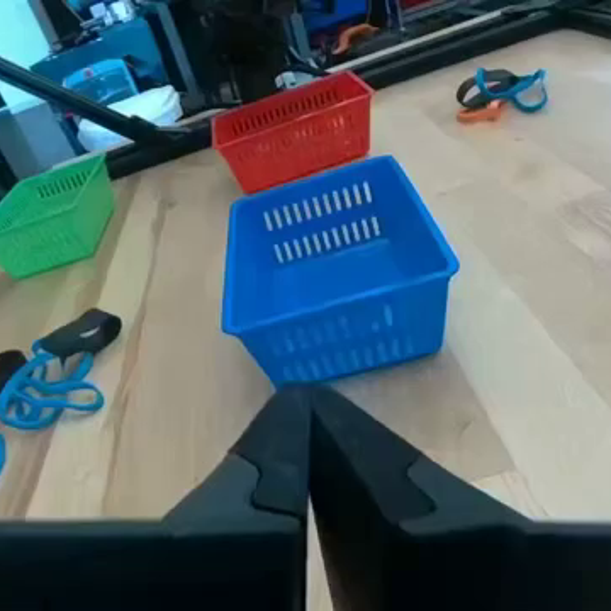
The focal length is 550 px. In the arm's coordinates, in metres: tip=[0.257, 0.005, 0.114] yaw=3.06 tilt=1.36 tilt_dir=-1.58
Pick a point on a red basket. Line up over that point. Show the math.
Red basket: pixel (292, 134)
Going straight down, the gripper lands: below the image
Gap right in the image ≈ -0.003 m
Gap up in the image ≈ 0.419 m
Image right, in the arm's axes = (cos(yaw), sin(yaw)) = (cos(3.06), sin(3.06)) = (-0.997, 0.082)
Image up, in the arm's axes = (-sin(yaw), cos(yaw)) = (-0.082, -0.997)
Move = gap right * image right + gap up * image up = -0.003 * (-0.997, 0.082) + 0.419 * (-0.082, -0.997) = (-0.031, -0.418) m
New position = tip + move = (0.257, 0.005) + (-0.031, -0.418) = (0.226, -0.413) m
Distance to move = sqrt((-0.031)^2 + (-0.418)^2) = 0.419 m
Already lined up (within 0.02 m)? 0.419 >= 0.02, so no
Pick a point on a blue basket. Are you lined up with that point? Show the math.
Blue basket: pixel (341, 260)
Going straight down, the gripper lands: below the image
Gap right in the image ≈ 0.009 m
Gap up in the image ≈ 0.258 m
Image right, in the arm's axes = (cos(yaw), sin(yaw)) = (cos(3.06), sin(3.06)) = (-0.997, 0.082)
Image up, in the arm's axes = (-sin(yaw), cos(yaw)) = (-0.082, -0.997)
Move = gap right * image right + gap up * image up = 0.009 * (-0.997, 0.082) + 0.258 * (-0.082, -0.997) = (-0.030, -0.256) m
New position = tip + move = (0.257, 0.005) + (-0.030, -0.256) = (0.227, -0.251) m
Distance to move = sqrt((-0.030)^2 + (-0.256)^2) = 0.258 m
Lined up (within 0.02 m)? 0.258 >= 0.02, so no
